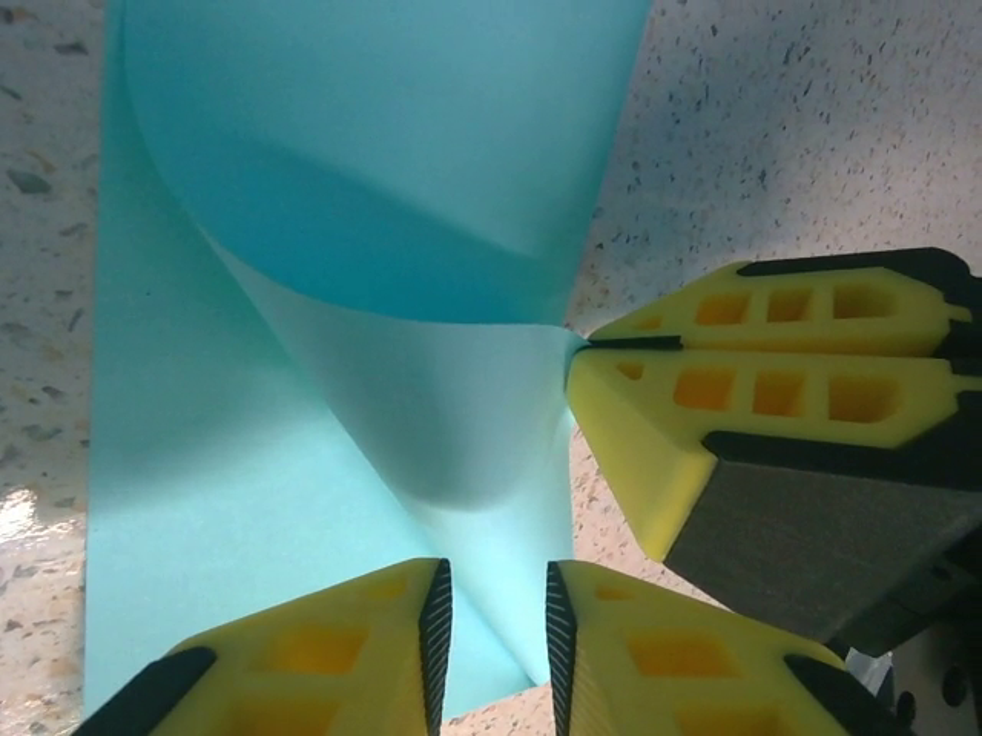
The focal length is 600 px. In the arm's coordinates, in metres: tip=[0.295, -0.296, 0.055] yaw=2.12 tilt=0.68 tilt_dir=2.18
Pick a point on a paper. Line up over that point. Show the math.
Paper: pixel (240, 499)
Going straight down, the gripper lands at: (389, 482)
Gap right in the picture ≈ -0.026 m
Gap up in the picture ≈ 0.002 m
Picture right, in the arm's axes = (cos(yaw), sin(yaw)) = (cos(2.12), sin(2.12)) = (-0.522, 0.853)
Picture up, in the arm's axes = (-sin(yaw), cos(yaw)) = (-0.853, -0.522)
Move = gap right × picture right + gap up × picture up = -0.026 × (-0.522, 0.853) + 0.002 × (-0.853, -0.522) = (0.012, -0.023) m
Goal = tip + move = (0.295, -0.296) + (0.012, -0.023) = (0.307, -0.319) m
Length of the move = √(0.012² + (-0.023)²) = 0.026 m
Already lined up (within 0.02 m)? 0.026 ≥ 0.02, so no
